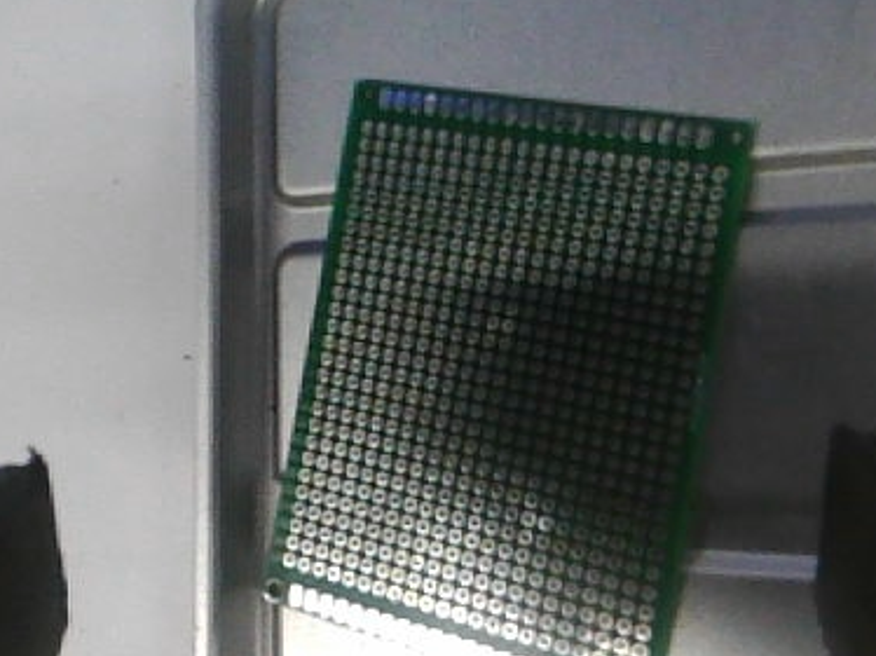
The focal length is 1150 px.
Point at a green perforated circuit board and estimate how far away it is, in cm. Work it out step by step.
Position in the image: (488, 476)
Edges: (463, 636), (560, 103)
Span in pixels = sqrt((560 - 463)**2 + (636 - 103)**2) = 542 px
Physical span ~ 7.7 cm
Distance from the camera = focal length * physical span / span in pixels = 1150 * 7.7 / 542 = 16.3 cm
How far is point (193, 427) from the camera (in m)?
0.190
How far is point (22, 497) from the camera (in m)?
0.106
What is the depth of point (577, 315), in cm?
16.1
